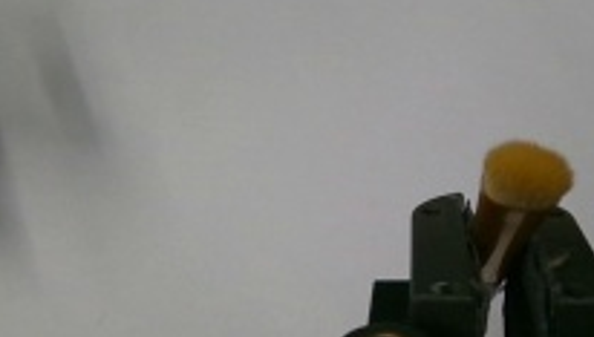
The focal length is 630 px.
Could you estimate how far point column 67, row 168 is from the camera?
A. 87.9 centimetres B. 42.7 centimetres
B
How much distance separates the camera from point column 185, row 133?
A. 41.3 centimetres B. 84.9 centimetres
A
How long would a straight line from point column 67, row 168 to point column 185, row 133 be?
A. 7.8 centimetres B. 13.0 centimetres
A
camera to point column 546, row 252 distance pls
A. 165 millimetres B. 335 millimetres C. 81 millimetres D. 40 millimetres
C
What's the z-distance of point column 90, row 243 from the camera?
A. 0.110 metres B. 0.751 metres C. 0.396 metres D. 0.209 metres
C
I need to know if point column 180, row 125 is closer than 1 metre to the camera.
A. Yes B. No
A
